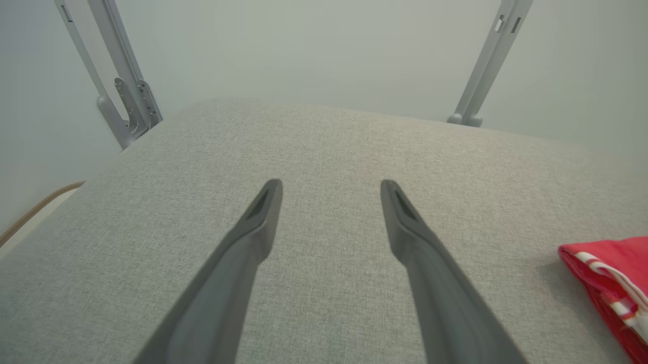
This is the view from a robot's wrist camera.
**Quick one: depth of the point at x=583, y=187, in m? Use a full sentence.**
The camera sees the point at x=583, y=187 at a depth of 0.294 m.

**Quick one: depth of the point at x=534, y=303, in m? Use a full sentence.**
The camera sees the point at x=534, y=303 at a depth of 0.188 m.

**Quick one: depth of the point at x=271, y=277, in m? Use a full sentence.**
The camera sees the point at x=271, y=277 at a depth of 0.191 m.

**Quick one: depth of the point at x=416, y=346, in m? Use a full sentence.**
The camera sees the point at x=416, y=346 at a depth of 0.166 m.

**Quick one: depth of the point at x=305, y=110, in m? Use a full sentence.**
The camera sees the point at x=305, y=110 at a depth of 0.384 m.

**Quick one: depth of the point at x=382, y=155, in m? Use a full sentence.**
The camera sees the point at x=382, y=155 at a depth of 0.305 m.

